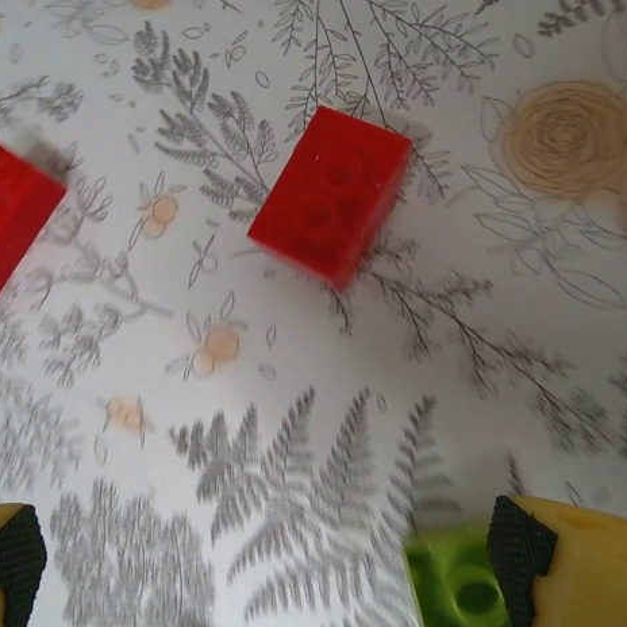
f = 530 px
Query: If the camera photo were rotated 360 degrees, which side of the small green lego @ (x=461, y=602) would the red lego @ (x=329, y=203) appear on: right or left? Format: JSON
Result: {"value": "left"}
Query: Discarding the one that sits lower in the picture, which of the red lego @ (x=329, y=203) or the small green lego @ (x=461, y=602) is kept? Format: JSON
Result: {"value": "the red lego"}
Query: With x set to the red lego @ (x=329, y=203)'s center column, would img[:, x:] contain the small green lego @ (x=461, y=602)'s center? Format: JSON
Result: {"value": "yes"}
